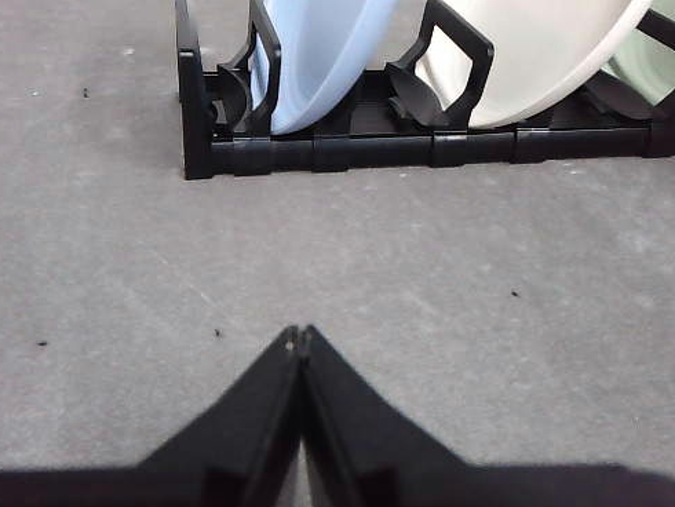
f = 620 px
**Question:** Can you tell me the distance from the gripper's fingers to the yellow plate seen at (551, 4)? Use metres.
**Answer:** The gap is 0.370 metres.

